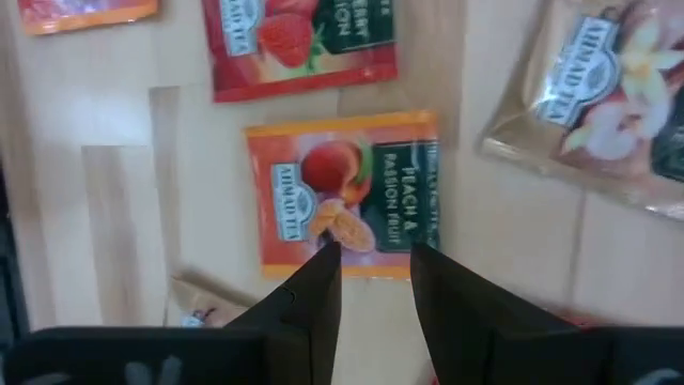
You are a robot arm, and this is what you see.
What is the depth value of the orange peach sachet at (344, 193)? 13.7 cm
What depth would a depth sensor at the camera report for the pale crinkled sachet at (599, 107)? 10.9 cm
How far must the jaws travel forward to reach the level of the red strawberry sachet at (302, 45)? 4.7 cm
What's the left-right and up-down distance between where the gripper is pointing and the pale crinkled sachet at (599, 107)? right by 7.1 cm, up by 4.3 cm
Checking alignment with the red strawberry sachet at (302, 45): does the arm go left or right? left
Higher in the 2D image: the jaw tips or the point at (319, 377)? the jaw tips
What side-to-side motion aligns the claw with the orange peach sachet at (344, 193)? left by 1.0 cm
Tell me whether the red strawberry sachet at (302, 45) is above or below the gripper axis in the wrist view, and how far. up by 6.3 cm
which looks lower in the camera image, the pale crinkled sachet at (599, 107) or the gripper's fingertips the gripper's fingertips
